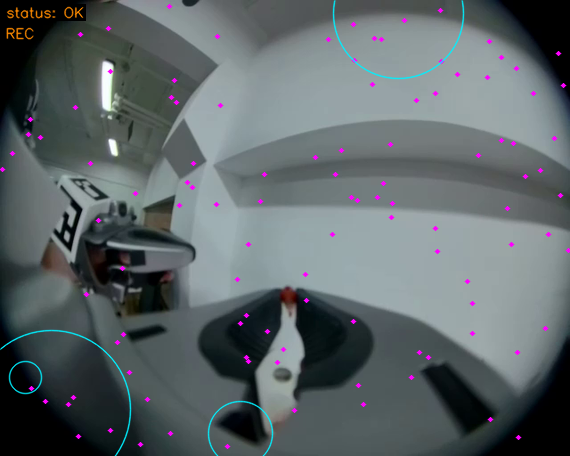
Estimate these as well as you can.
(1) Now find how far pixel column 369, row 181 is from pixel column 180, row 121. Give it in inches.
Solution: 29.0 in.
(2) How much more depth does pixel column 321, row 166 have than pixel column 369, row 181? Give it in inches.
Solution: 3.0 in.
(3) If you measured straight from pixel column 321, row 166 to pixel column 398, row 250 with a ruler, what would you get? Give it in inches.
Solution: 13.4 in.
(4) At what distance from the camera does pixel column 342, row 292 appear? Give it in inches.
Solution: 13.7 in.
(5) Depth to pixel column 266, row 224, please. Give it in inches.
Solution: 20.2 in.
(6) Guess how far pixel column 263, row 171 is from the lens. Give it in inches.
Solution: 21.1 in.
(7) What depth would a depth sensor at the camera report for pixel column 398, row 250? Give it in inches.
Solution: 11.4 in.
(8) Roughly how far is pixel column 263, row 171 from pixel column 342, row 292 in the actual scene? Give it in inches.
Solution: 20.9 in.
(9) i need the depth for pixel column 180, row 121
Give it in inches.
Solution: 14.7 in.
